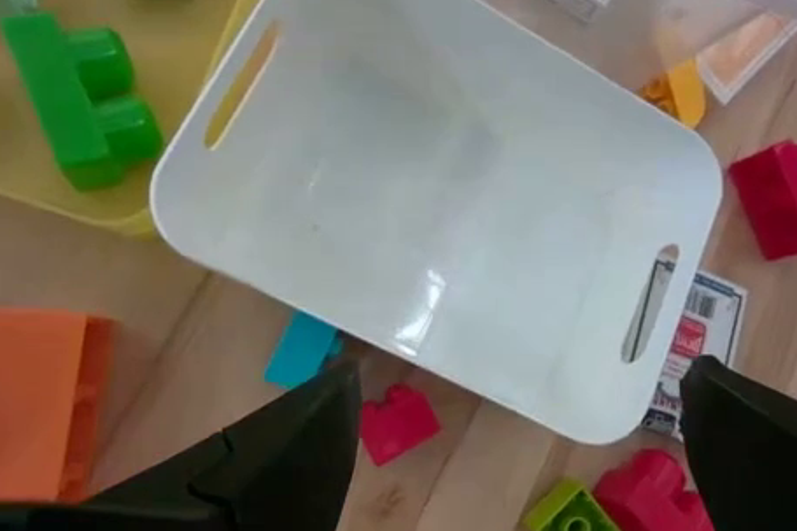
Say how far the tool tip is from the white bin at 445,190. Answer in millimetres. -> Around 195 millimetres to the white bin at 445,190.
